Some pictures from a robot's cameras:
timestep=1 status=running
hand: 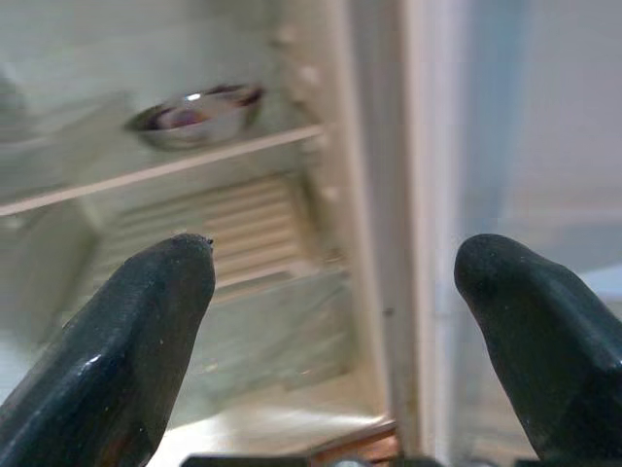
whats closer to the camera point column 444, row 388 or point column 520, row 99 point column 520, row 99
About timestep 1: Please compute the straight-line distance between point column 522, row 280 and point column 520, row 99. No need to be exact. 18 cm
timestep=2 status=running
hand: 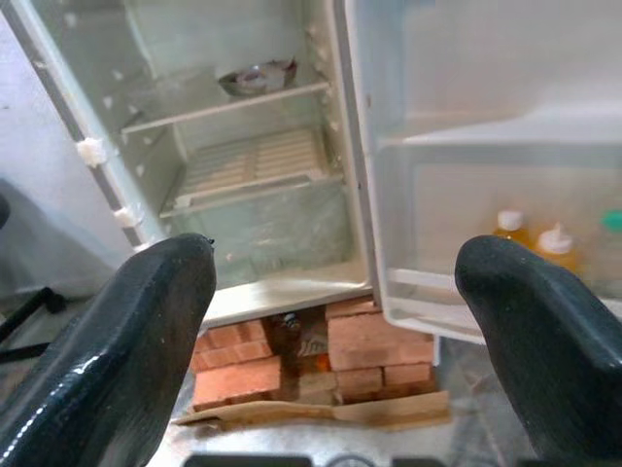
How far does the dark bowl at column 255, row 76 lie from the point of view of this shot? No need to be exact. 70 cm
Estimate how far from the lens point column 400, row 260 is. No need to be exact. 62 cm
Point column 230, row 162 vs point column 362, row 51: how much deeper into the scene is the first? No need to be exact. 42 cm
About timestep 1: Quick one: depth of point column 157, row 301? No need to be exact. 7 cm
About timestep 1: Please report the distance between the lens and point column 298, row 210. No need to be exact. 56 cm
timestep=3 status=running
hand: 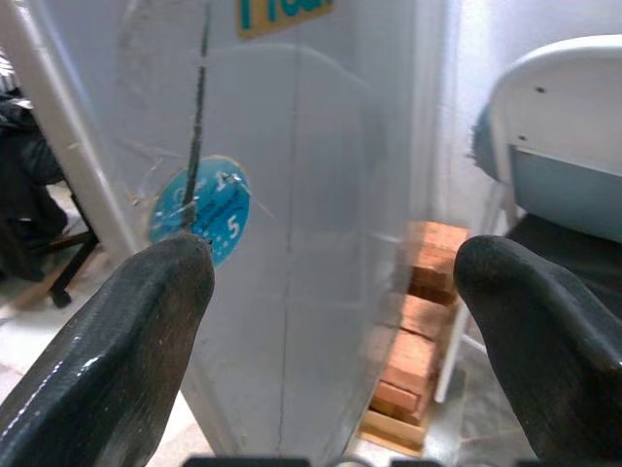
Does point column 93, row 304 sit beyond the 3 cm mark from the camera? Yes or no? yes
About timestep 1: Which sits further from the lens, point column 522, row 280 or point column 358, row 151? point column 358, row 151
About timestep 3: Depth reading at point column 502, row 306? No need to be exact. 8 cm
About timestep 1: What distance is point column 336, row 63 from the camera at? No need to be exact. 29 cm
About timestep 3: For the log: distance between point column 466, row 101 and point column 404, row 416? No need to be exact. 69 cm
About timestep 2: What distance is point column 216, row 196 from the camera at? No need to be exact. 77 cm
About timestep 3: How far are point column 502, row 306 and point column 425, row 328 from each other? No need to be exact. 76 cm
